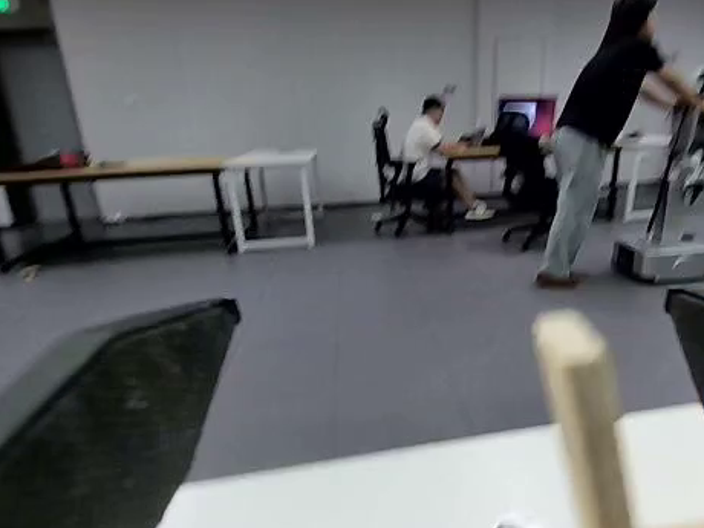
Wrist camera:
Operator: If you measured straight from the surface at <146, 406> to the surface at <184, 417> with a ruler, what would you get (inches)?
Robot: 0.4 inches.
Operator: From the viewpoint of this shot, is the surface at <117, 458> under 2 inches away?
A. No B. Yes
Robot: A
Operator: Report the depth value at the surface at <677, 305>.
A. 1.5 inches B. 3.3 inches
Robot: B
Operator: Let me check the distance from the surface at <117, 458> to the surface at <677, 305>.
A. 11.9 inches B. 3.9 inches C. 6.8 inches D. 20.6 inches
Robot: B
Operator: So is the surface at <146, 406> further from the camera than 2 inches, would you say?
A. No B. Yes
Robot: B
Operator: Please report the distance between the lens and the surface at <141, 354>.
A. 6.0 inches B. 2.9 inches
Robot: B
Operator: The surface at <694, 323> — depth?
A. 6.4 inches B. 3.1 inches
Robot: B
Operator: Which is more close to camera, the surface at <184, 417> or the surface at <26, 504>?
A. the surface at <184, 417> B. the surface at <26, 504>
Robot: B
